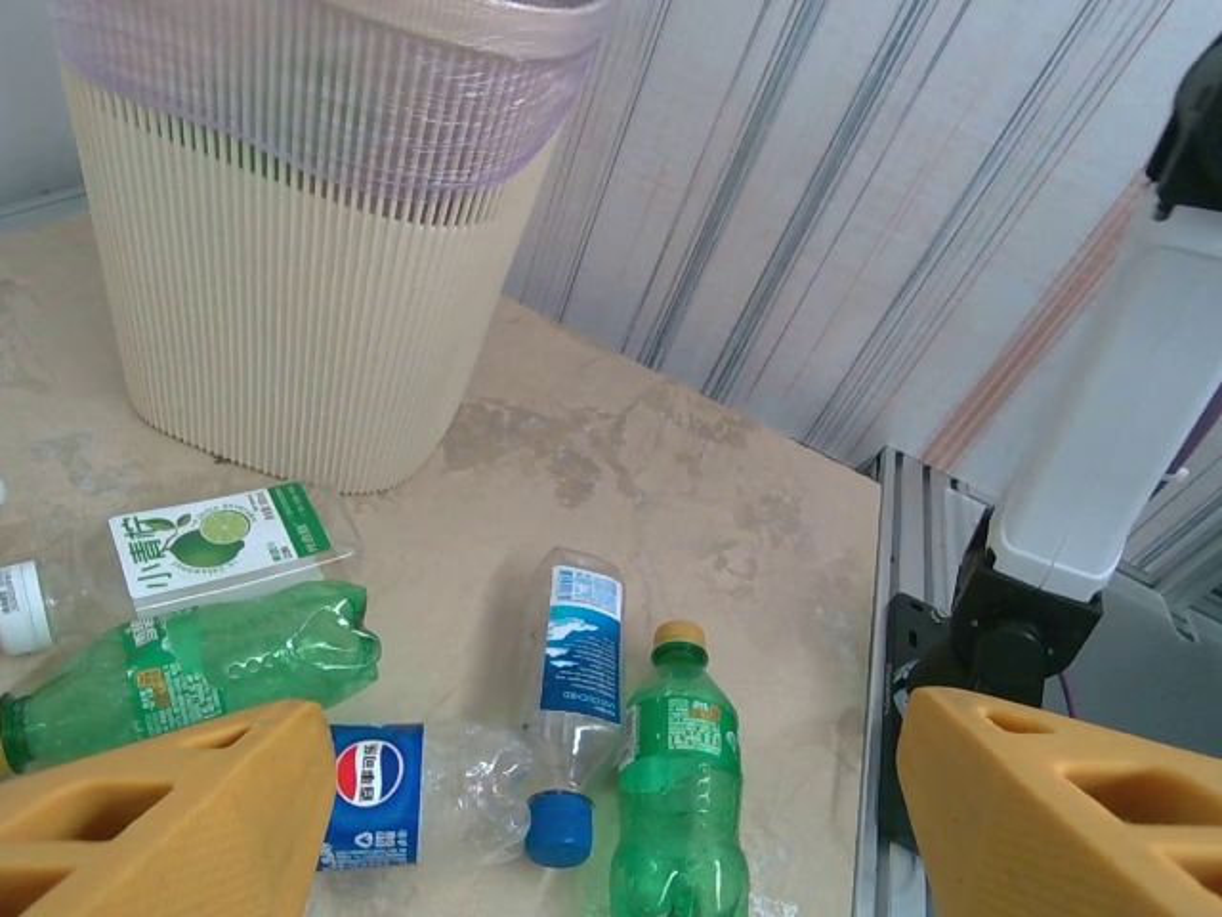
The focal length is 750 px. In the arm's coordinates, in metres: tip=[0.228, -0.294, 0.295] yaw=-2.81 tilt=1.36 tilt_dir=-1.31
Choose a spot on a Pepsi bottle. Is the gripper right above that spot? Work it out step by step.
Pepsi bottle: pixel (411, 793)
Going straight down, the gripper lands: below the image
Error right in the image: about -0.012 m
Error up in the image: about 0.094 m
Image right, in the arm's axes = (cos(yaw), sin(yaw)) = (cos(-2.81), sin(-2.81)) = (-0.946, -0.326)
Image up, in the arm's axes = (-sin(yaw), cos(yaw)) = (0.326, -0.946)
Move = error right * image right + error up * image up = -0.012 * (-0.946, -0.326) + 0.094 * (0.326, -0.946) = (0.042, -0.085) m
Target = tip + move = (0.228, -0.294) + (0.042, -0.085) = (0.270, -0.379) m
Distance to move = sqrt(0.042^2 + (-0.085)^2) = 0.095 m
Lined up (within 0.02 m)? 0.095 >= 0.02, so no
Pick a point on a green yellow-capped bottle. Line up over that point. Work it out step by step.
Green yellow-capped bottle: pixel (678, 784)
Going straight down, the gripper lands: below the image
Error right in the image: about 0.107 m
Error up in the image: about 0.122 m
Image right, in the arm's axes = (cos(yaw), sin(yaw)) = (cos(-2.81), sin(-2.81)) = (-0.946, -0.326)
Image up, in the arm's axes = (-sin(yaw), cos(yaw)) = (0.326, -0.946)
Move = error right * image right + error up * image up = 0.107 * (-0.946, -0.326) + 0.122 * (0.326, -0.946) = (-0.061, -0.150) m
Target = tip + move = (0.228, -0.294) + (-0.061, -0.150) = (0.167, -0.444) m
Distance to move = sqrt((-0.061)^2 + (-0.150)^2) = 0.162 m
Lined up to begin with (within 0.02 m)? 0.162 >= 0.02, so no
